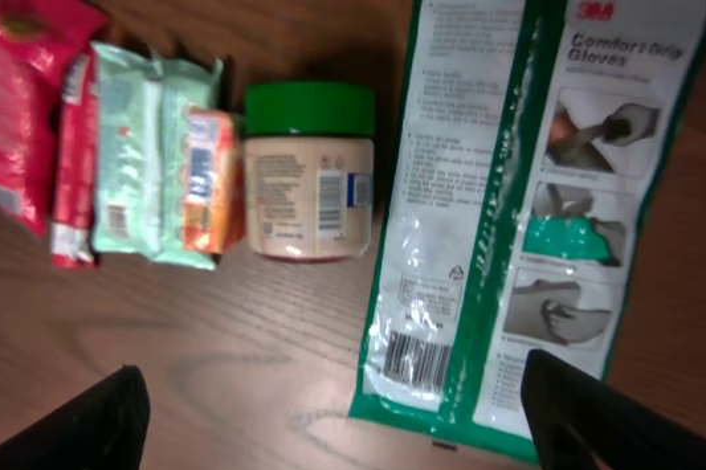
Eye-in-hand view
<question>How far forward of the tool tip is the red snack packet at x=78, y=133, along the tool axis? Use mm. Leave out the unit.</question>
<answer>213</answer>
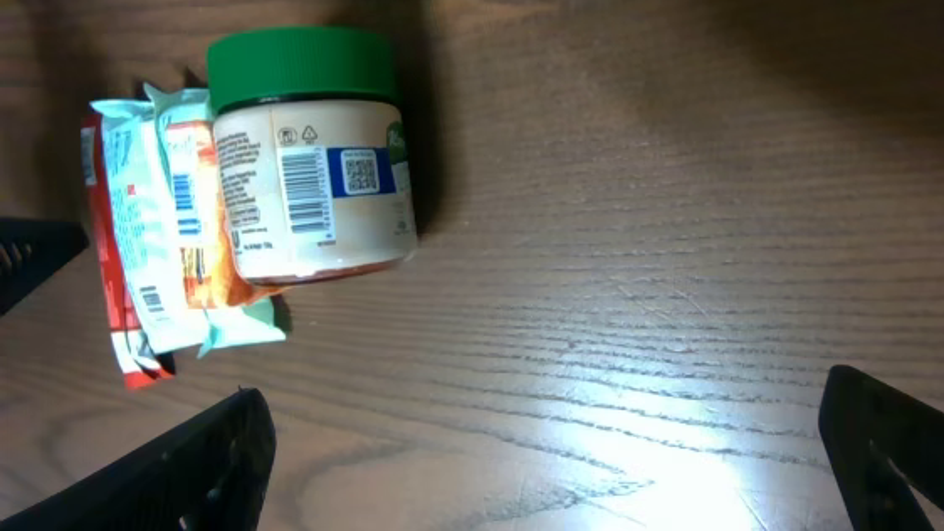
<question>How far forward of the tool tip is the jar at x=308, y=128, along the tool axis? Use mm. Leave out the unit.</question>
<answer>104</answer>
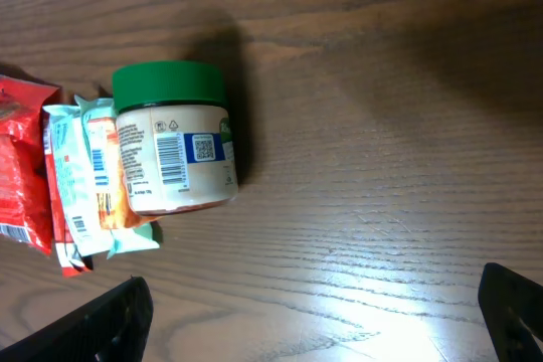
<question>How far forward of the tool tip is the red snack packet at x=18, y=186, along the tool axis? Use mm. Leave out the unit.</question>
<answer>185</answer>
